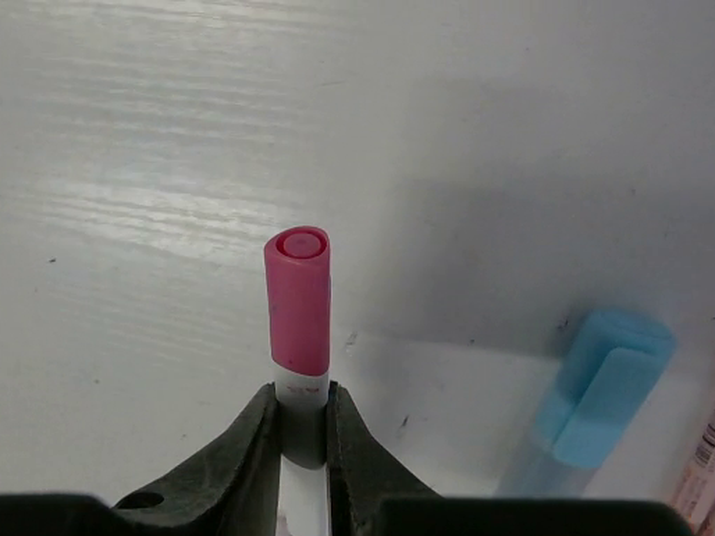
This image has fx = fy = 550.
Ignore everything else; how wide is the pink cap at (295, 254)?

12mm

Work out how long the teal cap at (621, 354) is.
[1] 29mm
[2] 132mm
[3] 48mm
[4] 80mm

3

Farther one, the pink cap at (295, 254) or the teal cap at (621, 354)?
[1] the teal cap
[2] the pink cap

1

